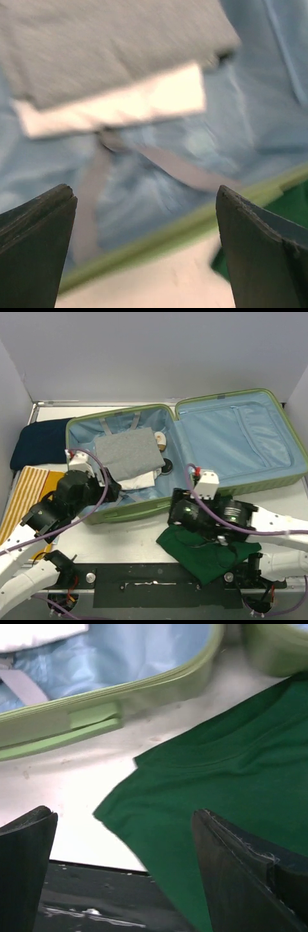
Tell me whether the jaws would still fall short of the green cloth at (282, 766) once pushed 75 millimeters along their axis.
yes
Could you tell me how far to the left or right the green cloth at (282, 766) is from the fingers?
right by 153 millimeters
